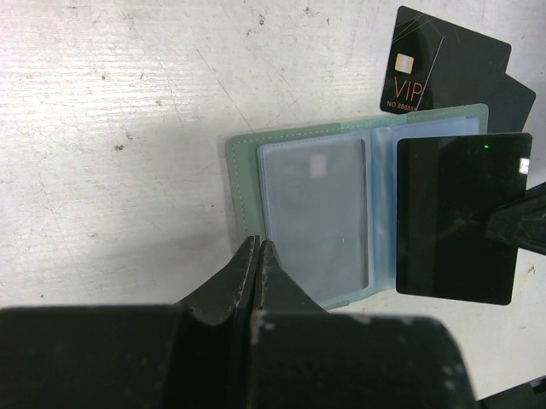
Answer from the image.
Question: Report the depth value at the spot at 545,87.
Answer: 216 millimeters

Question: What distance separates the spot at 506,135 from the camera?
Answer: 144 millimeters

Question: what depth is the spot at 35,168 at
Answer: 135 millimeters

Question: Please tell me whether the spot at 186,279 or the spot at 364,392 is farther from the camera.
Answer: the spot at 186,279

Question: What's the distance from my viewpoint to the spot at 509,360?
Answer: 268 millimeters

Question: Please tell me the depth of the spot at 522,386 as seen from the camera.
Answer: 285 millimeters

